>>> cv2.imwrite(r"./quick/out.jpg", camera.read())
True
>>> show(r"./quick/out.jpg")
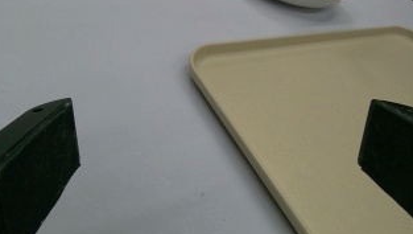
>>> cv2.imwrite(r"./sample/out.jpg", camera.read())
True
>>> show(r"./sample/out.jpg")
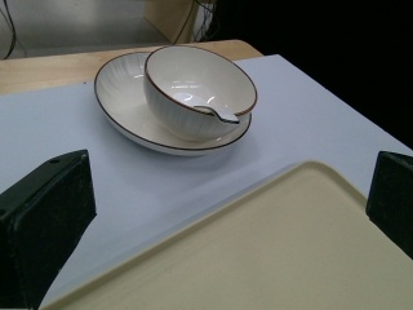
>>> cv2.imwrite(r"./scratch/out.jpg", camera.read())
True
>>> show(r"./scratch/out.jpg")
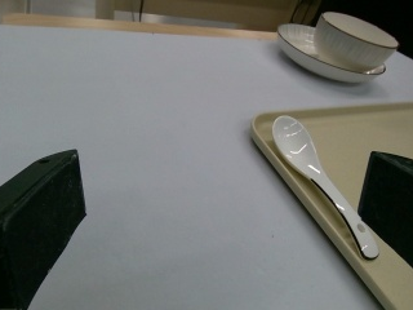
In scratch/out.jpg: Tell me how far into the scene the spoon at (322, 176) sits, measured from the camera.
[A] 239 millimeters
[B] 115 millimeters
[A] 239 millimeters
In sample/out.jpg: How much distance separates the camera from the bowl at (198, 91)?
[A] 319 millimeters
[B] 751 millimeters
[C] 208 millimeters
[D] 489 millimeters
[A] 319 millimeters
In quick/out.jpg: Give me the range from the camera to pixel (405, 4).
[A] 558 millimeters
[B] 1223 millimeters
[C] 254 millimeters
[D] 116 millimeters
[A] 558 millimeters
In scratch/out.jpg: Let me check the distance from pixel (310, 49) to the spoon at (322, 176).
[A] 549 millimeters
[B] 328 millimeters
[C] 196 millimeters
[B] 328 millimeters
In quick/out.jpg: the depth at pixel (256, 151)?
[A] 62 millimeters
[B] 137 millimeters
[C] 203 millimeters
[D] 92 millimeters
[C] 203 millimeters
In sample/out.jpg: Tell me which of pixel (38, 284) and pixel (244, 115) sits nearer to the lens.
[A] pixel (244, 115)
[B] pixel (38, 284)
[B] pixel (38, 284)
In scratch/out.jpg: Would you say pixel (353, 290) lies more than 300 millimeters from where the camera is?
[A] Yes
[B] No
[B] No
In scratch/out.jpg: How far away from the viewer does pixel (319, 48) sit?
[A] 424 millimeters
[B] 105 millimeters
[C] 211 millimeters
[A] 424 millimeters
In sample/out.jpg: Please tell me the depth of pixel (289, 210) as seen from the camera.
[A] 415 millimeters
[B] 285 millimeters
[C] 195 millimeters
[B] 285 millimeters
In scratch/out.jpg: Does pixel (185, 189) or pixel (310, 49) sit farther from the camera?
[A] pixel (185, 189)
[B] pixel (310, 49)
[B] pixel (310, 49)
